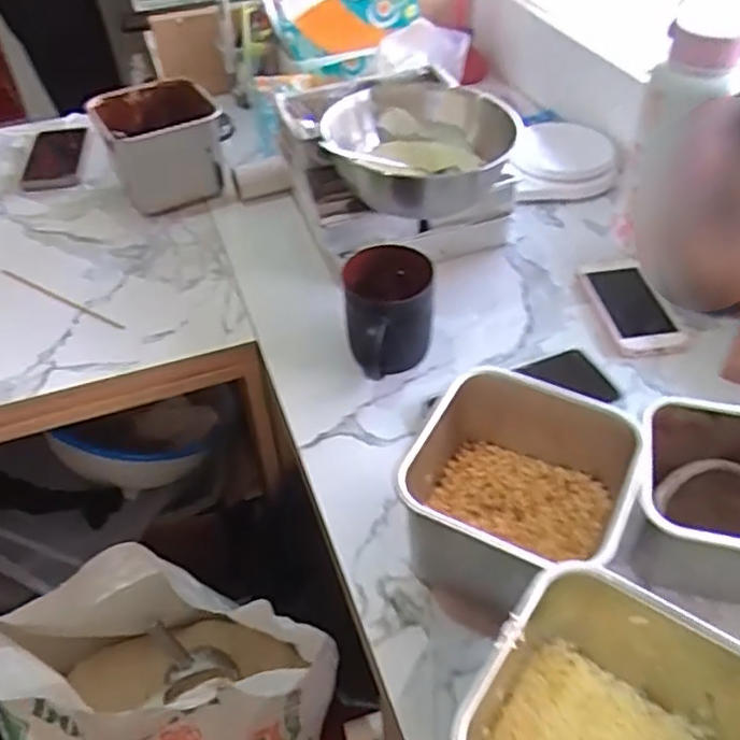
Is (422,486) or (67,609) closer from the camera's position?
(422,486)

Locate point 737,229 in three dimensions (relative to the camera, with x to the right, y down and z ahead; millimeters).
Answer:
(328, -125, 624)

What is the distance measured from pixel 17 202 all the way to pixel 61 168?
9.3cm

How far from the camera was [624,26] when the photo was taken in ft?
4.315

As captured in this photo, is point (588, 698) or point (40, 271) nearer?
point (588, 698)

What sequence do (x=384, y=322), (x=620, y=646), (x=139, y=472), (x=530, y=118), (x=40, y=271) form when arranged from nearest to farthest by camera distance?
(x=620, y=646), (x=384, y=322), (x=40, y=271), (x=139, y=472), (x=530, y=118)

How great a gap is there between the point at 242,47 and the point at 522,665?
912mm

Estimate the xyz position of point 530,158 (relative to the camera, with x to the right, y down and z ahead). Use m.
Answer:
(0.223, -0.293, 0.969)

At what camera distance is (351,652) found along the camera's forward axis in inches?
36.92

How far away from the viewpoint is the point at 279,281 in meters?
0.779

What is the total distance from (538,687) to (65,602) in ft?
1.691

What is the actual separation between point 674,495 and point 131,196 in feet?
2.316

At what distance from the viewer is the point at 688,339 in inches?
26.28

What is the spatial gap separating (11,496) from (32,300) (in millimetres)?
241

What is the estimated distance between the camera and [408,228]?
28.63 inches

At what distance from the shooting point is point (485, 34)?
118.9 cm

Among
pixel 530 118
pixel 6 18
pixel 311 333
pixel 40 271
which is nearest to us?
pixel 311 333

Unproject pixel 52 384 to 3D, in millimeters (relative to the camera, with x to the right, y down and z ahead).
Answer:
(-309, 14, 679)

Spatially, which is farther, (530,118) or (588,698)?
(530,118)

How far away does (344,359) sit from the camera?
2.185ft

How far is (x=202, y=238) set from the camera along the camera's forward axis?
0.840 meters

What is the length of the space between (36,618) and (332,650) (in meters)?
0.323

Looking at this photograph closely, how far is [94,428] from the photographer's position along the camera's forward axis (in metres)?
1.004
